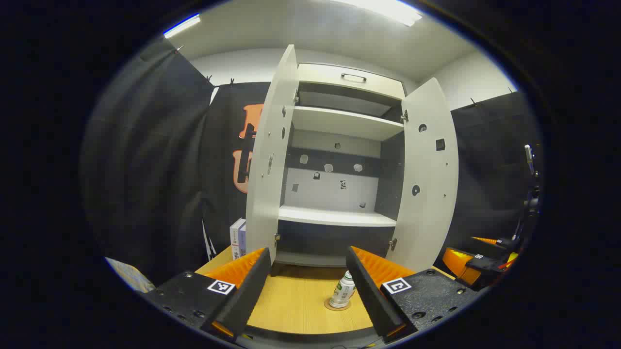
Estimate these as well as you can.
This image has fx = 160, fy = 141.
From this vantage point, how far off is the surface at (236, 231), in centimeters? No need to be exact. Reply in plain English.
In camera coordinates, the surface at (236, 231) has a depth of 52 centimeters.

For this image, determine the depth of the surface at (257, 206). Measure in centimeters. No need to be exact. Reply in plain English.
The depth of the surface at (257, 206) is 31 centimeters.

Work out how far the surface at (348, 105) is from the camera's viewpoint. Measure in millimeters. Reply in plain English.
From the lens, the surface at (348, 105) is about 743 millimeters away.

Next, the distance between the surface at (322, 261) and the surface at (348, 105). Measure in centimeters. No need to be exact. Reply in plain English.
distance from the surface at (322, 261) to the surface at (348, 105) is roughly 86 centimeters

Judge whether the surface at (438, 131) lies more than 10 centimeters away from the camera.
Yep

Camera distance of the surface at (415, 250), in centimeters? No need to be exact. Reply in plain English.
The distance from the camera to the surface at (415, 250) is 36 centimeters.

